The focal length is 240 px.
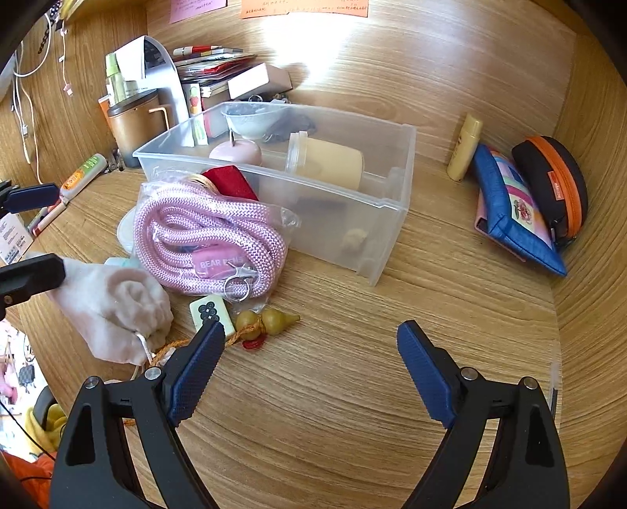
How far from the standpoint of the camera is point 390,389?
134 millimetres

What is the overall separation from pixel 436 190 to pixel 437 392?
0.28 meters

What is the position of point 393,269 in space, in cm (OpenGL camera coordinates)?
(7.0, -0.8, -19.5)

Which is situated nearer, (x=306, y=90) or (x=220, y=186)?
(x=220, y=186)

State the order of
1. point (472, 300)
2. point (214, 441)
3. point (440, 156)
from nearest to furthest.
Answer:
point (214, 441) < point (472, 300) < point (440, 156)

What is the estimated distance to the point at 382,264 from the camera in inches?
6.41

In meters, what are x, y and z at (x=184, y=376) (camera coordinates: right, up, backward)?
(-0.042, -0.039, -0.067)

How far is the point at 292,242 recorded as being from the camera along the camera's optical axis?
0.19 meters

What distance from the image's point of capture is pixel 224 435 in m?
0.11

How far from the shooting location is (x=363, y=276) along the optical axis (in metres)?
0.19

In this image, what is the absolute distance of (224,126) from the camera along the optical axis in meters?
0.30

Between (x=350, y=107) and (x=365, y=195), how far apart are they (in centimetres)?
27.8

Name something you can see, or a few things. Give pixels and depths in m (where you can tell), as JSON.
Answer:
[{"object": "white cloth pouch", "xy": [113, 302]}, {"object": "black-orange case", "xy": [551, 184]}, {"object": "yellow tube", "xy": [464, 147], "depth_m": 0.252}, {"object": "clear plastic bin", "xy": [395, 204]}, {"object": "gourd charm", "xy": [266, 321], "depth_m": 0.149}, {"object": "mahjong tile", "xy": [207, 310], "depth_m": 0.148}]

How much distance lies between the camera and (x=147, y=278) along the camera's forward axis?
5.36 inches

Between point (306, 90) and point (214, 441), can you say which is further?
point (306, 90)

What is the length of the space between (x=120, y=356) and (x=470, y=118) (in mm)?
420

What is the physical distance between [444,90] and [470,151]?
99 millimetres

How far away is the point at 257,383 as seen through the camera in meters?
0.14
